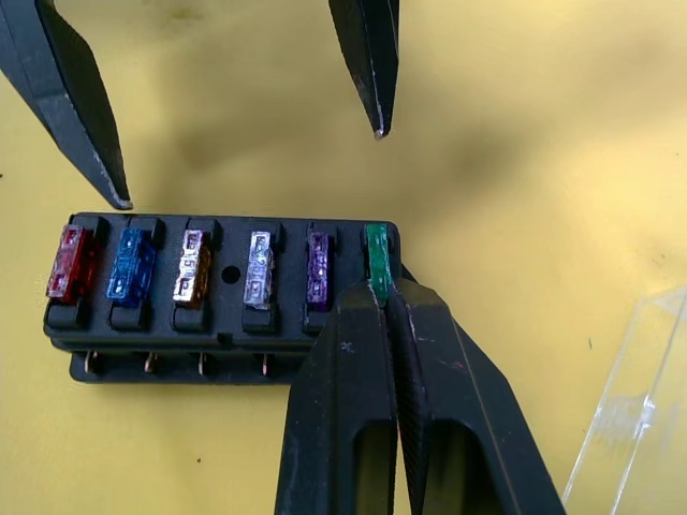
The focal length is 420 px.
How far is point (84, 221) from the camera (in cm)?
11.6
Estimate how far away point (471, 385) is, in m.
0.063
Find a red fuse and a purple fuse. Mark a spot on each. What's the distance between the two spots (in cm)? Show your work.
Red fuse: at (72, 274), depth ≈ 10.6 cm
Purple fuse: at (318, 240), depth ≈ 11.4 cm
Difference across the image ≈ 6.3 cm
Depth difference = 11.4 - 10.6 = 0.8 cm
Distance = sqrt(difference across the image^2 + depth difference^2) = sqrt(6.3^2 + 0.8^2) = 6.4 cm
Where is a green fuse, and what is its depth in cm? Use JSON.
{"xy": [376, 231], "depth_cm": 11.2}
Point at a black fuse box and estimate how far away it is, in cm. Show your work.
Position in the image: (222, 340)
Edge pixels: (221, 382), (223, 217)
Apparent span = sqrt((223 - 221)^2 + (382 - 217)^2) = 165 px
Actual span ≈ 4.6 cm
Depth = focal length * actual span / apparent span = 420 * 4.6 / 165 = 11.7 cm
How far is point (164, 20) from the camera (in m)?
0.176
